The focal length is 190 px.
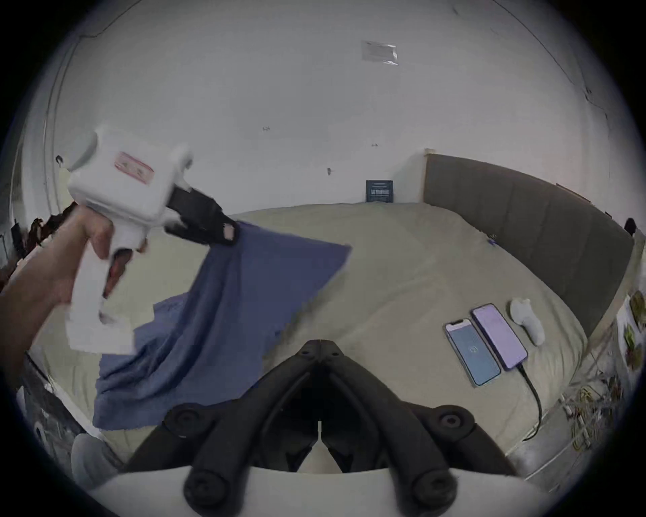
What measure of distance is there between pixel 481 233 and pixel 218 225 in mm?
803

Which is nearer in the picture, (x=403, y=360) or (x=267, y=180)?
(x=403, y=360)

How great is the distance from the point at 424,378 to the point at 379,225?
57.8 cm

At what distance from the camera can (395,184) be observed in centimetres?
109.1

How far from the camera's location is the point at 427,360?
26.1cm

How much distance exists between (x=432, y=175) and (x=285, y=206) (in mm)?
882

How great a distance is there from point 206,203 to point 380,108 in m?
1.140

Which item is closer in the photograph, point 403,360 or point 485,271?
point 403,360

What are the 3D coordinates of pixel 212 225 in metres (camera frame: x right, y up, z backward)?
(-0.124, 0.037, -0.190)

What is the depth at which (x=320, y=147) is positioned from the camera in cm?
95.5

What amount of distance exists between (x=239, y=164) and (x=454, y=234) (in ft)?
3.696

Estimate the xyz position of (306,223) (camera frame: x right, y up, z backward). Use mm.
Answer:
(-68, 147, -782)

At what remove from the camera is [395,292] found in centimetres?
40.2

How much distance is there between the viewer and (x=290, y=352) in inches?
11.49

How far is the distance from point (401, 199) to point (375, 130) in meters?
0.469

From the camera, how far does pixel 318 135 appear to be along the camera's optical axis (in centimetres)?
92.0

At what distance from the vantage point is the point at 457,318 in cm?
32.1

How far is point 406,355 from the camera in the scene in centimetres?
27.6

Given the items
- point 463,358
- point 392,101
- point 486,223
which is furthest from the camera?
point 392,101

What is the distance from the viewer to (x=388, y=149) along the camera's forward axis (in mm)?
976

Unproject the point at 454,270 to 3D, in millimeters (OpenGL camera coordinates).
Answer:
(357, -31, -439)

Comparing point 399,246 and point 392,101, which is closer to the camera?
point 399,246

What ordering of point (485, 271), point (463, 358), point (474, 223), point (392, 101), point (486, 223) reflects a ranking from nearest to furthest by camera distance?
1. point (463, 358)
2. point (485, 271)
3. point (486, 223)
4. point (474, 223)
5. point (392, 101)
